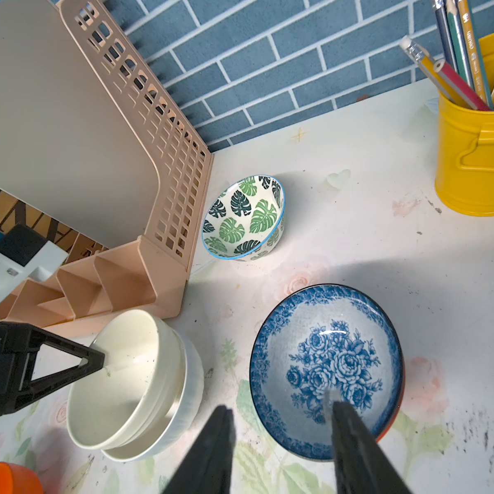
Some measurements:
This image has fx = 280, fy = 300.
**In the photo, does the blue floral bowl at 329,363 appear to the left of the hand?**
no

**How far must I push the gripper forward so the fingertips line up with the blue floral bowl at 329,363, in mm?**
Approximately 122 mm.

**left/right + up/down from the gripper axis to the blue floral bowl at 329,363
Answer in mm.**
Right: 48 mm, down: 105 mm.

